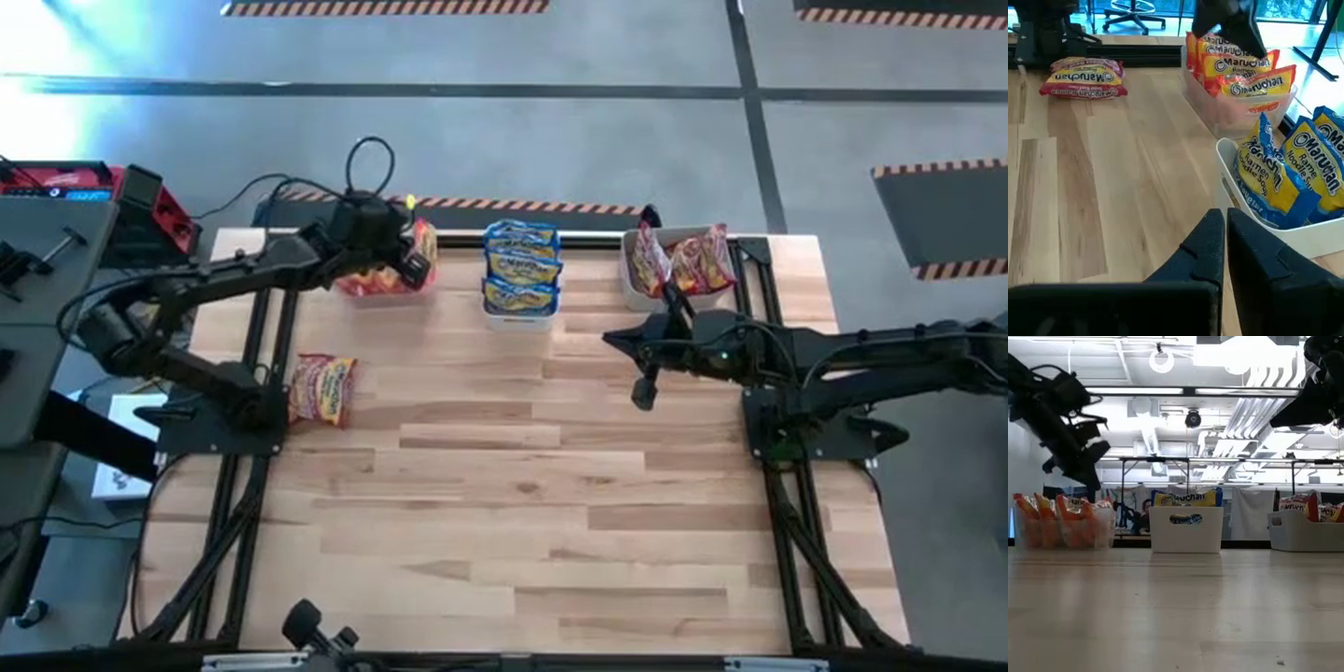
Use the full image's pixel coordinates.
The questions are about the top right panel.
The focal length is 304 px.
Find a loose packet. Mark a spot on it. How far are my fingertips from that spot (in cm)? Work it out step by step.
Where the fingertips would meet: at (1228, 219), depth ≈ 10.9 cm
Loose packet: at (1081, 77), depth ≈ 50.1 cm
Ahead = object depth − fingertip depth = 50.1 − 10.9 = 39.2 cm
Right of the fingertips ≈ -20.6 cm
Down from the fingertips ≈ -17.0 cm
Distance = √(ahead² + right² + down²) = √(39.2² + (-20.6)² + (-17.0)²) = 47.4 cm
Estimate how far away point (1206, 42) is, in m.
0.507
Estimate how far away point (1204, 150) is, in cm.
46.4
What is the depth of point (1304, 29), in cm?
386.3
